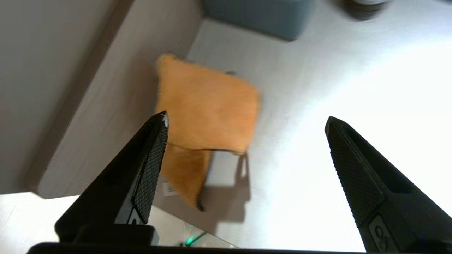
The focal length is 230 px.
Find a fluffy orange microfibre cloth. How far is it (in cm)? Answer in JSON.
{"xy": [209, 100], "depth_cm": 29.2}
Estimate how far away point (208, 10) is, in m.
0.369
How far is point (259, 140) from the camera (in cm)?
34.1
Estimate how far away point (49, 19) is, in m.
0.184
